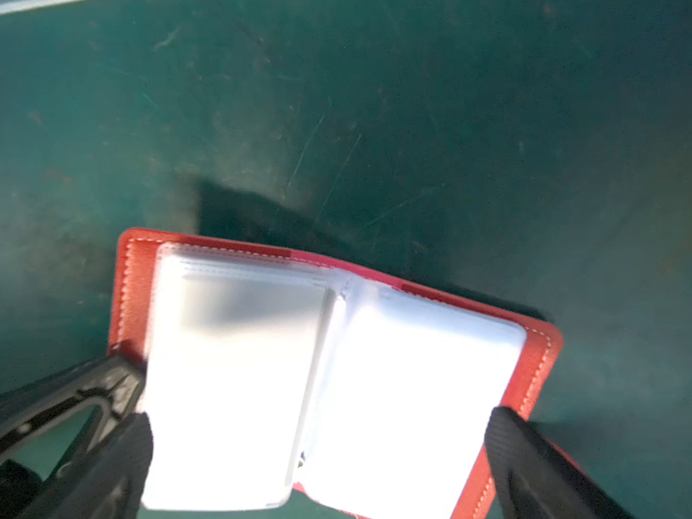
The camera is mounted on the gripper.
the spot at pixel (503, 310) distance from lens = 13.9 cm.
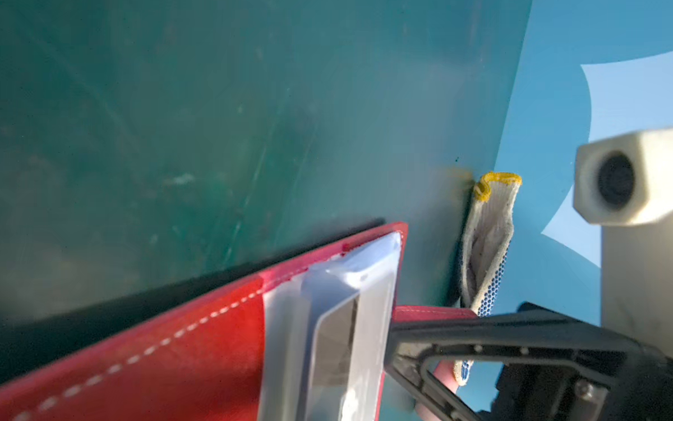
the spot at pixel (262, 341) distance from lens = 8.2 cm.
